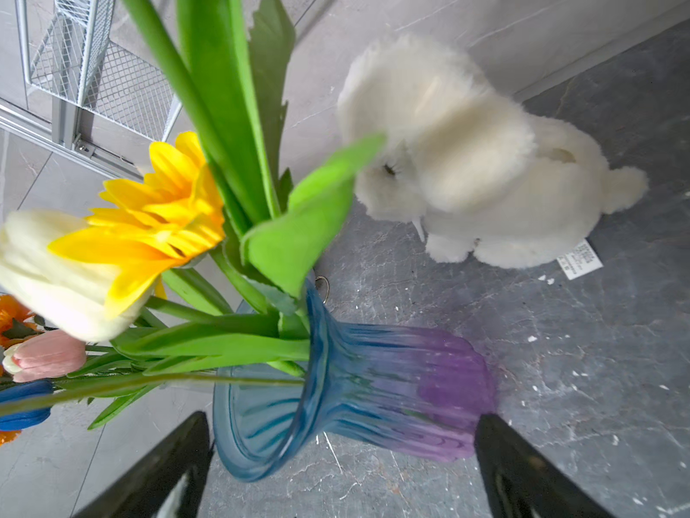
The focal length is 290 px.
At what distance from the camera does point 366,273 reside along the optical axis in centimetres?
43.6

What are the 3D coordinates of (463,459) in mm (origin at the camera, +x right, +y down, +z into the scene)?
(109, 172, 264)

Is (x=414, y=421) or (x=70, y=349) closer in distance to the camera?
(x=414, y=421)

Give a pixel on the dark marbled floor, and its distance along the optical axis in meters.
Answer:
(621, 359), 0.213 meters

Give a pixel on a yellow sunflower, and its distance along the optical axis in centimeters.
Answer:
(159, 215), 9.2 centimeters

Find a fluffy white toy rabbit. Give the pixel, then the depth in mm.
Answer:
[465, 170], 157 mm

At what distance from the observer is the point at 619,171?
0.708 ft

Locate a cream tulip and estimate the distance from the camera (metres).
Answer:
(52,279), 0.080 metres

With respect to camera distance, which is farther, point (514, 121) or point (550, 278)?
point (550, 278)

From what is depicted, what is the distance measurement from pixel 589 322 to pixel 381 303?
0.221 m

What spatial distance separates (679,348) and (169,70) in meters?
0.312

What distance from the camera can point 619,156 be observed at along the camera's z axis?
0.840 feet

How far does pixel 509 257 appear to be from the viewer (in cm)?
26.7

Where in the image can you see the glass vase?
[397,381]

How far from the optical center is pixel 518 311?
0.273m

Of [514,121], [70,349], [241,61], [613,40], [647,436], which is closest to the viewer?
[241,61]

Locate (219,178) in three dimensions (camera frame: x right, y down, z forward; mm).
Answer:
(-34, -20, 78)

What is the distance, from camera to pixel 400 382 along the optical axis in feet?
0.622

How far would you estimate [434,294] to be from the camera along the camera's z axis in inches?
13.47

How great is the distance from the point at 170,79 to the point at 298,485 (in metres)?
0.463

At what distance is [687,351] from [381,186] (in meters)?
0.231

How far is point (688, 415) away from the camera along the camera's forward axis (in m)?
0.183
